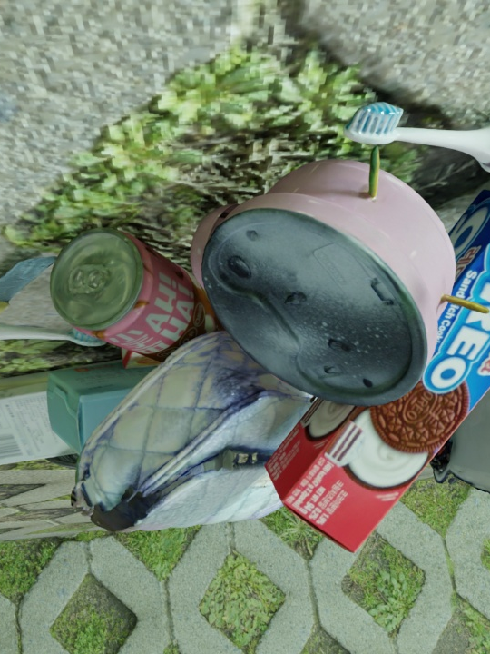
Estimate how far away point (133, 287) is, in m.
0.463
